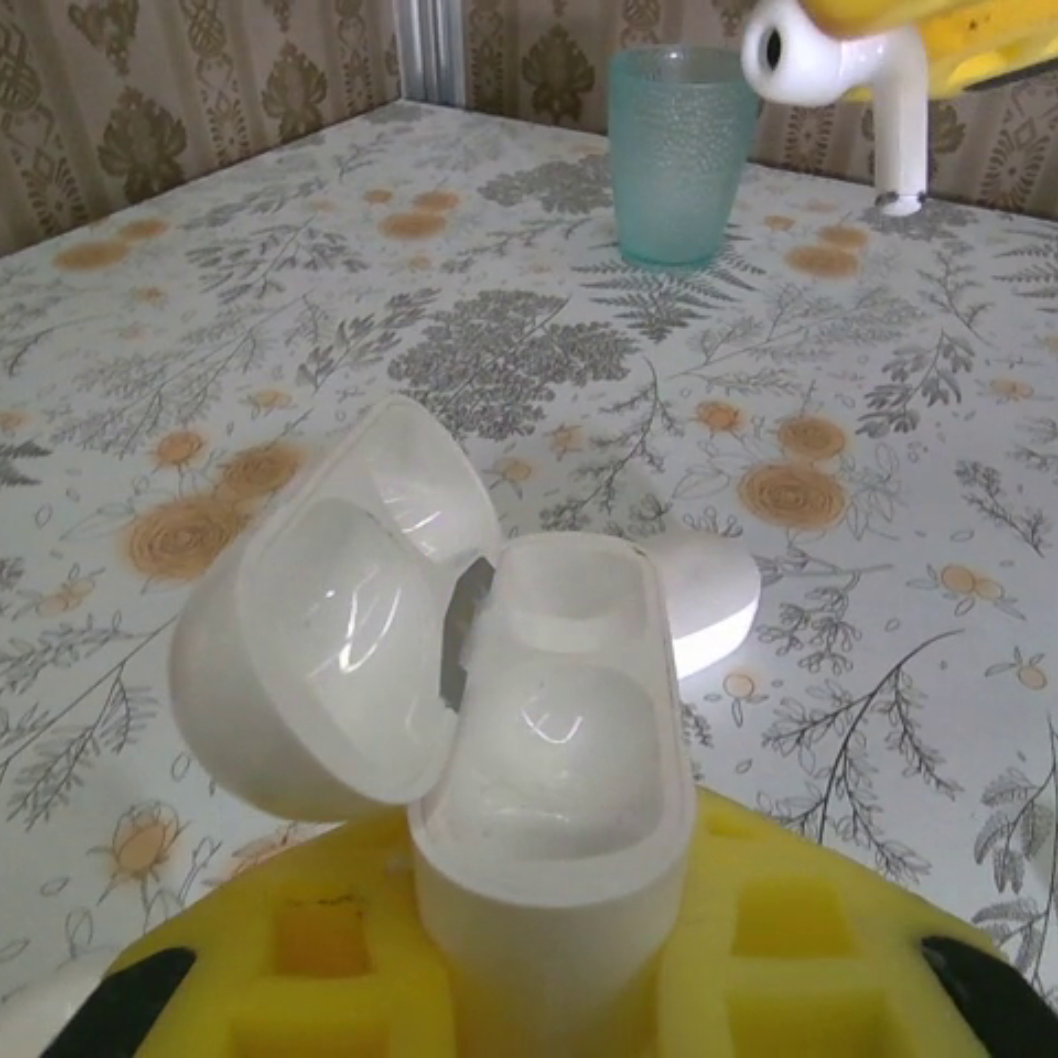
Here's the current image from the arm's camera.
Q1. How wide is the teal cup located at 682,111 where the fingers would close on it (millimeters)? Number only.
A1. 69

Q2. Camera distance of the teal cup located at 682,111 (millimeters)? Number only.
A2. 402

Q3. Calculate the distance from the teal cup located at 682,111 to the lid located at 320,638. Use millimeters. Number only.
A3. 403

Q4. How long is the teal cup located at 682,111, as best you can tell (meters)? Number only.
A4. 0.112

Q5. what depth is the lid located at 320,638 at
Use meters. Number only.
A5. 0.065

